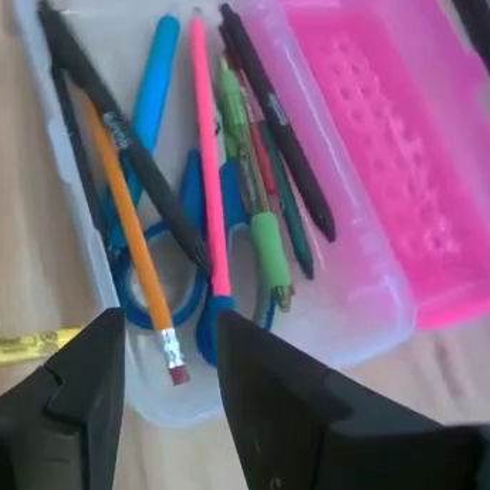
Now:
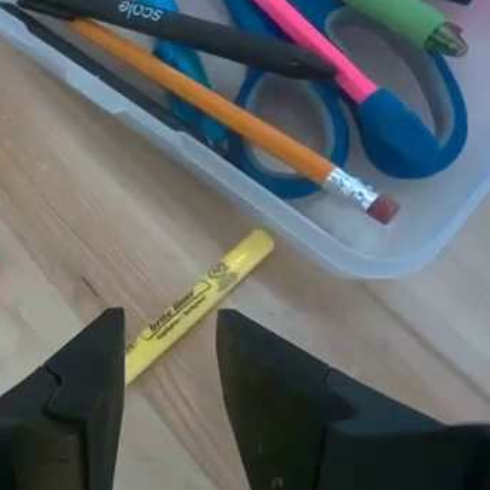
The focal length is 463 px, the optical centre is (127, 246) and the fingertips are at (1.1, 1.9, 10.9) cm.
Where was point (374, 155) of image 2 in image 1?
[199, 333]
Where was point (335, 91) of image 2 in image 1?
[206, 276]
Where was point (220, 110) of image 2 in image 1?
[131, 232]
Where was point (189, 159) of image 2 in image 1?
[89, 255]
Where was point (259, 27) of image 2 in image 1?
[193, 203]
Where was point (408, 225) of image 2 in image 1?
[187, 392]
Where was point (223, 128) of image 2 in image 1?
[124, 242]
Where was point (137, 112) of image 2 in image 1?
[78, 192]
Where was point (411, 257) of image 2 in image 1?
[173, 417]
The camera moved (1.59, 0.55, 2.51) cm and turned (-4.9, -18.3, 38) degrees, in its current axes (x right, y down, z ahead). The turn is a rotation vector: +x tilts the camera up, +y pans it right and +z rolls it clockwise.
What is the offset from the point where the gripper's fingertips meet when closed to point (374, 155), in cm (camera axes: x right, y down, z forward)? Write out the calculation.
Match in image 1: (199, 333)
Lens distortion: small
Without the rotation = (199, 333) rotated by (4.9, 18.3, -38) degrees = (383, 182)
Shift in y = 182 - 155 = 27 px
Pixels from centre = 182 - 246 = -64 px
Depth = (focal length * move down - pixels from centre * move ahead) / shift = (463 * 0.55 - (-64) * 2.51) / 27 = (254.65 - (-160.64)) / 27 = 415.29 / 27 = 15.4 cm
Right of the camera = (x - centre x) * depth / focal length = (374 - 127) * 15.4 / 463 = 8.2 cm
Down from the camera = (y - centre y) * depth / focal length = (155 - 246) * 15.4 / 463 = -3.0 cm
From the fingertips = (right, down, depth) - fingertips = (8.2, -3.0, 15.4) - (1.1, 1.9, 10.9) = (7.1, -4.9, 4.5) cm
Is that point where the fingertips would close? no
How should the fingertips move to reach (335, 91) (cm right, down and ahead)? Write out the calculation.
Match in image 1: (206, 276)
Lens distortion: small
Without the rotation = (206, 276) rotated by (4.9, 18.3, -38) degrees = (350, 127)
Shift in y = 127 - 91 = 36 px
Pixels from centre = 127 - 246 = -119 px
Depth = (focal length * move down - pixels from centre * move ahead) / shift = (463 * 0.55 - (-119) * 2.51) / 36 = (254.65 - (-298.69)) / 36 = 553.34 / 36 = 15.4 cm
Right of the camera = (x - centre x) * depth / focal length = (335 - 127) * 15.4 / 463 = 6.9 cm
Down from the camera = (y - centre y) * depth / focal length = (91 - 246) * 15.4 / 463 = -5.2 cm
From the fingertips = (right, down, depth) - fingertips = (6.9, -5.2, 15.4) - (1.1, 1.9, 10.9) = (5.8, -7.1, 4.5) cm
Is that point where the fingertips would close? no
